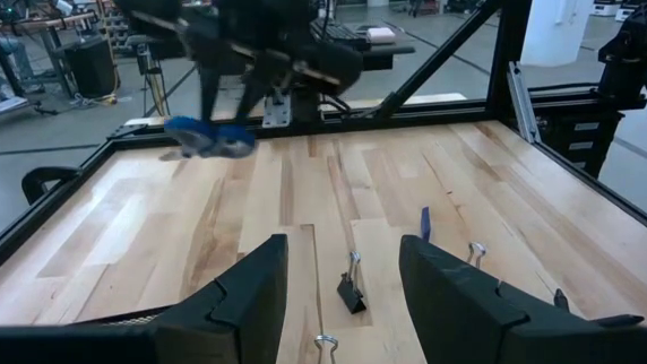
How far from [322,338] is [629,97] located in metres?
0.72

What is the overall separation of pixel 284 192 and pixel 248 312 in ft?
1.49

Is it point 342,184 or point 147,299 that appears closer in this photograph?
point 147,299

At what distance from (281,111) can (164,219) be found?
30.3cm

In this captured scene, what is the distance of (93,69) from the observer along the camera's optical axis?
3.21m

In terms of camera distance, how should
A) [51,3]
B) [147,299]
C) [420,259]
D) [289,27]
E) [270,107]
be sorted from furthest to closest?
[51,3], [270,107], [147,299], [289,27], [420,259]

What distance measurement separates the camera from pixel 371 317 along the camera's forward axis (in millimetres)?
323

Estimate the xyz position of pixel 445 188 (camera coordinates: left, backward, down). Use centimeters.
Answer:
(-16.4, -50.2, 0.9)

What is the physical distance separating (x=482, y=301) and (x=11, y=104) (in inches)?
160.92

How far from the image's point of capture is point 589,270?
0.36 meters

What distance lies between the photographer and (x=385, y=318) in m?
0.32

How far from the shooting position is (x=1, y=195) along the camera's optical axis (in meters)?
2.10

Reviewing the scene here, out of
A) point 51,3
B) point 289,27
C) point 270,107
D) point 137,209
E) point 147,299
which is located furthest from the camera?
point 51,3

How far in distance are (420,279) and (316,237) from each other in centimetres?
33.8

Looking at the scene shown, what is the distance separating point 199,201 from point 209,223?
0.06 meters

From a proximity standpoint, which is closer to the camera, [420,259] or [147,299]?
[420,259]

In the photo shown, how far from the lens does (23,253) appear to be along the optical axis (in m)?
0.42

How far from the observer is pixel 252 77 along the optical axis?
0.28m

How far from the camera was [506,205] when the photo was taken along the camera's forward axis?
45.9cm

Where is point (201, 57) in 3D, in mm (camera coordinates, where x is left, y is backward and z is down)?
(90, -270, -93)

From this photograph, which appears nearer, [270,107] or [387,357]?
[387,357]

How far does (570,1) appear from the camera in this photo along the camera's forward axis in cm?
307.8

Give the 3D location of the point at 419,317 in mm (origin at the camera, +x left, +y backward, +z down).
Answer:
(-24, -92, 34)
